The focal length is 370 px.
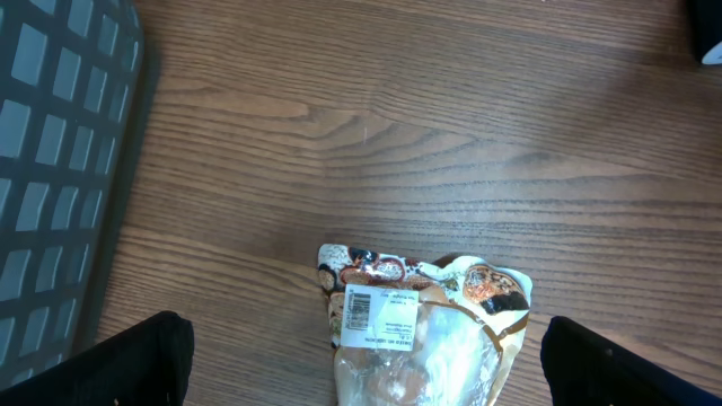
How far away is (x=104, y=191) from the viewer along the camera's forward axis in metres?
0.243

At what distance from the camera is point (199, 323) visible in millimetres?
280

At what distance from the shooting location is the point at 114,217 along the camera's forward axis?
283 mm

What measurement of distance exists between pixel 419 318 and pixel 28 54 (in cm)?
25.4

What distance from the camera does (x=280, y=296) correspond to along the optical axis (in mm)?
278

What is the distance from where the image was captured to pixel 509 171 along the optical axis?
10.93 inches

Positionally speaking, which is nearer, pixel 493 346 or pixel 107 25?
pixel 107 25

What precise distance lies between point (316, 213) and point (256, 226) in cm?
4.7

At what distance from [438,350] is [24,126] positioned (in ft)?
0.863

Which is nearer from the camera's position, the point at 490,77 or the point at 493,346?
the point at 493,346

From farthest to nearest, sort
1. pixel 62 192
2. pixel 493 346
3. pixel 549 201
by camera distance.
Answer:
pixel 549 201 > pixel 493 346 > pixel 62 192

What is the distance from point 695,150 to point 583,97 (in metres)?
0.091

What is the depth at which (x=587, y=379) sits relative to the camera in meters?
0.078

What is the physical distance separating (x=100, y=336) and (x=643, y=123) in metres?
0.449

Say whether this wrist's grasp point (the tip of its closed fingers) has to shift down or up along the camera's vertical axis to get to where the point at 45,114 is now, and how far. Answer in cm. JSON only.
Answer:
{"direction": "up", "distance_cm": 8.0}

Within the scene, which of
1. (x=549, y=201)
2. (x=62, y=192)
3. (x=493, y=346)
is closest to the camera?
(x=62, y=192)

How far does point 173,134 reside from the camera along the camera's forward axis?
29.0 centimetres

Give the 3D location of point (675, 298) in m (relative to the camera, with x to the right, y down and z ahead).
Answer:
(0.228, 0.069, 0.265)

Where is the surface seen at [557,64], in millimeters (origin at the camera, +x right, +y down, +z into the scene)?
(150, -109, 282)

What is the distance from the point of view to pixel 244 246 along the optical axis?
0.926 ft

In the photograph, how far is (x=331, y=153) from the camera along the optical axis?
11.20 inches

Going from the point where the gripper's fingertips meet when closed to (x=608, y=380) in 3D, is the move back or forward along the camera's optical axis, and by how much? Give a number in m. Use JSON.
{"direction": "back", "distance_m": 0.024}

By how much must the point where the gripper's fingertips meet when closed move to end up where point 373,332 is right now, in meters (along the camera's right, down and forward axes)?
(0.008, 0.050, 0.146)

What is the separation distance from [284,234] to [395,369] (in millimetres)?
126

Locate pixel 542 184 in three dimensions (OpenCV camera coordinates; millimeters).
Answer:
(135, -15, 276)

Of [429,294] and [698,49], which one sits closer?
[429,294]

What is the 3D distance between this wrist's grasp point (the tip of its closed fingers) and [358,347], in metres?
0.158
